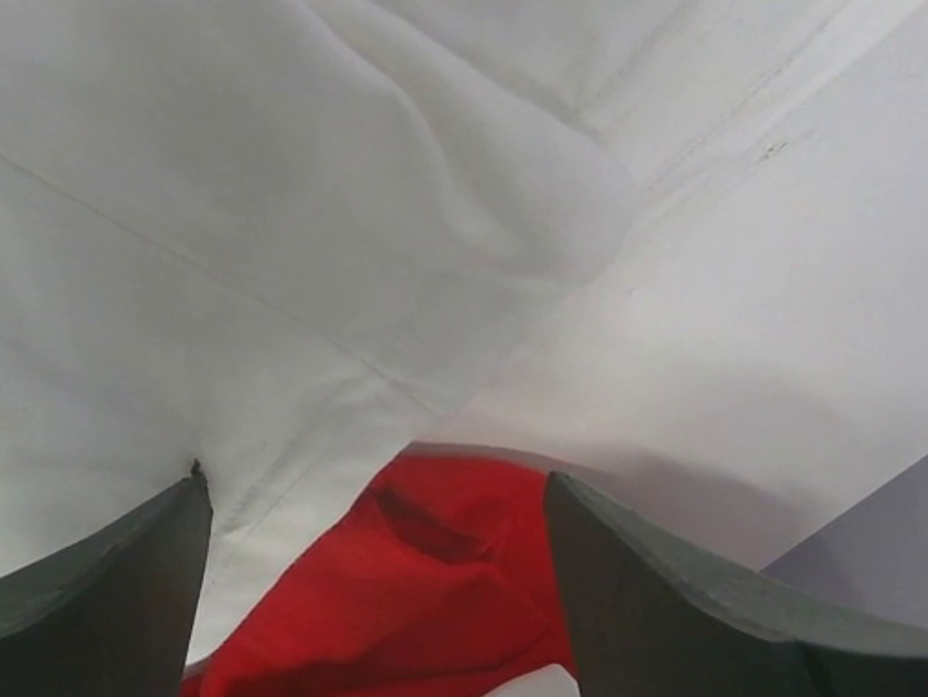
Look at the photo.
Query: Compared with the white cloth near 160,235, is the red t-shirt near 380,620 on the right or the left in the picture?
Result: right
Query: In image coordinates, must the red t-shirt near 380,620 move up or down to reach the white cloth near 160,235?
Result: up
Query: If the robot picked up the white cloth near 160,235 and carried it to the red t-shirt near 380,620, would that object end up farther from the camera or closer to it than where it started?
Result: farther
